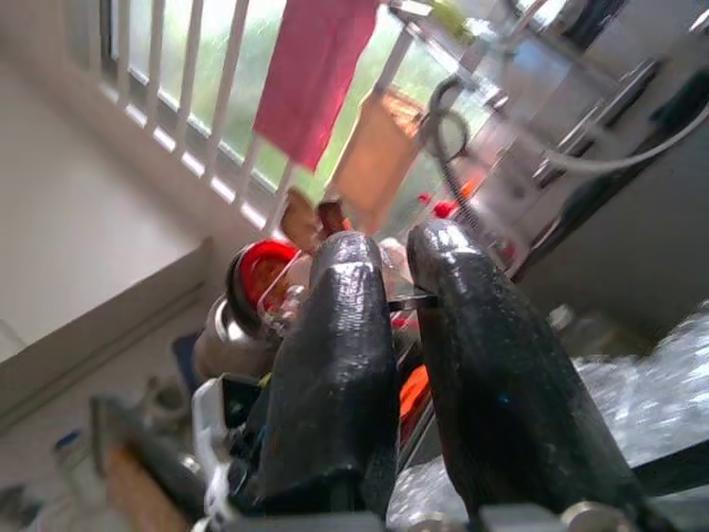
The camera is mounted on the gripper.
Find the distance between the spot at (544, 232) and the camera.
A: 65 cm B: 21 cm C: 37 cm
A
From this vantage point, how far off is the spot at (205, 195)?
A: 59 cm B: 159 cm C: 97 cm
C
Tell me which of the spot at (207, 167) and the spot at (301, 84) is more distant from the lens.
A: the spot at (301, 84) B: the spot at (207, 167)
B
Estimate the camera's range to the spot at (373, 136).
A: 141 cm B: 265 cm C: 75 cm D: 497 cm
C
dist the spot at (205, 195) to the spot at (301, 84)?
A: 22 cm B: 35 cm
B
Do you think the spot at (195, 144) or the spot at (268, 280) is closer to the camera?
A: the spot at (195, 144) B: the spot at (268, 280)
B
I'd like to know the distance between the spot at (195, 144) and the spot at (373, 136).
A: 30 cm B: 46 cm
B
